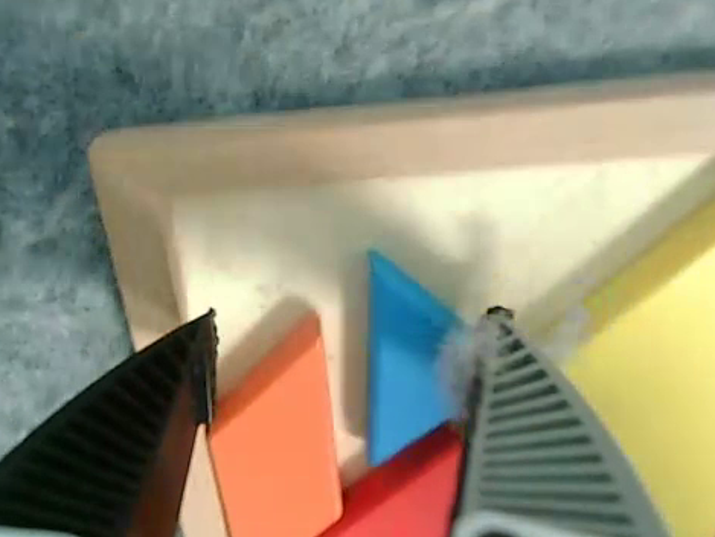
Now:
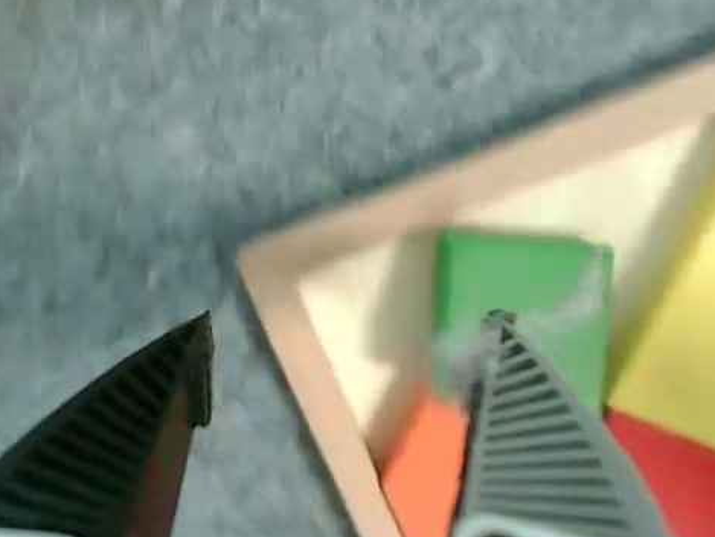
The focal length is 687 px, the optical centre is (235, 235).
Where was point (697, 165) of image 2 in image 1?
[677, 204]
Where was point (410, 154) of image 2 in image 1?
[354, 81]
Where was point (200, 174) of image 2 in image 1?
[64, 21]
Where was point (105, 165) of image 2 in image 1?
out of view
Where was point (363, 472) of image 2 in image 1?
hidden
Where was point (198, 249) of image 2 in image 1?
[44, 121]
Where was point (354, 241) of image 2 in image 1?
[242, 178]
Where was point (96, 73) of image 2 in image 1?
out of view
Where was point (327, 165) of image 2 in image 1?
[240, 62]
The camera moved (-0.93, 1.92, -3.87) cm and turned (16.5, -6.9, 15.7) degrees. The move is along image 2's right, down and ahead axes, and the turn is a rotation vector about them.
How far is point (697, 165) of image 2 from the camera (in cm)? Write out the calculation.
In image 1: (677, 204)
Lens distortion: small
With the camera's turn undone = (677, 204) rotated by (-16.5, 6.9, -15.7) degrees = (805, 265)
Disparity in x = 805 - 697 = 108 px
Pixels from centre = 805 - 235 = 570 px
Depth = (focal length * move right - pixels from centre * move ahead) / disparity = (687 * (-0.93) - 570 * (-3.87)) / 108 = (-638.91 - (-2205.9)) / 108 = 1566.99 / 108 = 14.5 cm
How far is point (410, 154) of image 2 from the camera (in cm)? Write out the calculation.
In image 1: (354, 81)
Lens distortion: small
With the camera's turn undone = (354, 81) rotated by (-16.5, 6.9, -15.7) degrees = (417, 240)
Disparity in y = 240 - 154 = 86 px
Pixels from centre = 240 - 235 = 5 px
Depth = (focal length * move down - pixels from centre * move ahead) / disparity = (687 * 1.92 - 5 * (-3.87)) / 86 = (1319.04 - (-19.35)) / 86 = 1338.39 / 86 = 15.6 cm
